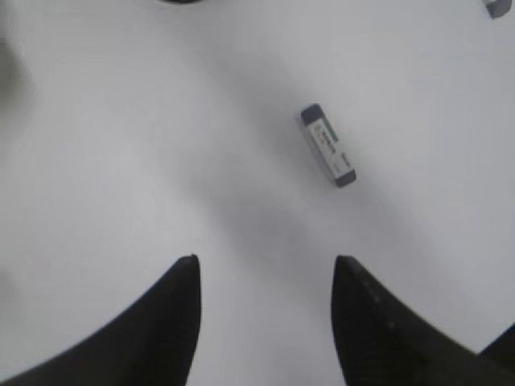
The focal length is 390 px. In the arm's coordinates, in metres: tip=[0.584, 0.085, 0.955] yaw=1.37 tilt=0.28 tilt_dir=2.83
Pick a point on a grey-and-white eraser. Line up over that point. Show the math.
Grey-and-white eraser: pixel (327, 140)
Spot straight below the gripper: (254, 200)
Gap right in the image ≈ 0.052 m
Gap up in the image ≈ 0.045 m
Image right, in the arm's axes = (cos(yaw), sin(yaw)) = (cos(1.37), sin(1.37)) = (0.199, 0.980)
Image up, in the arm's axes = (-sin(yaw), cos(yaw)) = (-0.980, 0.199)
Move = gap right × image right + gap up × image up = 0.052 × (0.199, 0.980) + 0.045 × (-0.980, 0.199) = (-0.034, 0.060) m
Target = tip + move = (0.584, 0.085) + (-0.034, 0.060) = (0.550, 0.145) m
Length of the move = √((-0.034)² + 0.060²) = 0.069 m
Lined up to begin with (within 0.02 m)? 0.069 ≥ 0.02, so no
